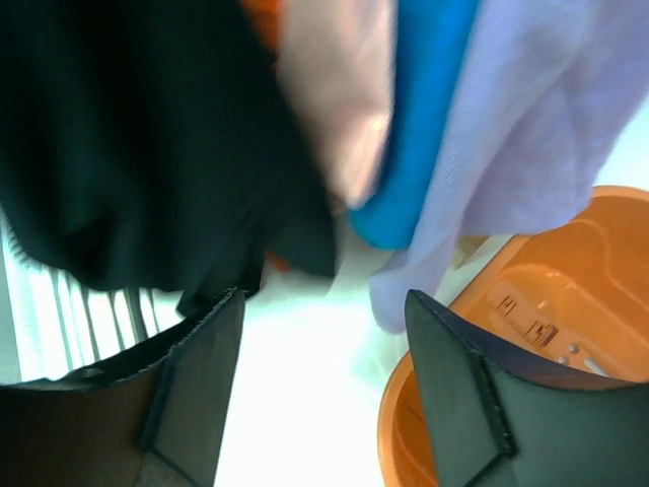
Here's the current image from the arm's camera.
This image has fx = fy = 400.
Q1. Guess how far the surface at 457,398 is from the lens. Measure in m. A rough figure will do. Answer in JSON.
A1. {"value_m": 0.09}

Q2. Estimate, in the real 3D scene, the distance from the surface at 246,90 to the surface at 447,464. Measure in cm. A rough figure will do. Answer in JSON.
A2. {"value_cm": 13}

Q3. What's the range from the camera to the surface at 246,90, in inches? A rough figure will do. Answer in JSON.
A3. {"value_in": 6}

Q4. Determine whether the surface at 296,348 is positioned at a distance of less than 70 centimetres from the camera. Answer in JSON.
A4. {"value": true}

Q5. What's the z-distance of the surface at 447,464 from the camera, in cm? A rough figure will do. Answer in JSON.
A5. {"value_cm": 10}

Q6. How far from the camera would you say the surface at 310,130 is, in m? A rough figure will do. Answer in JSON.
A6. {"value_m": 0.15}

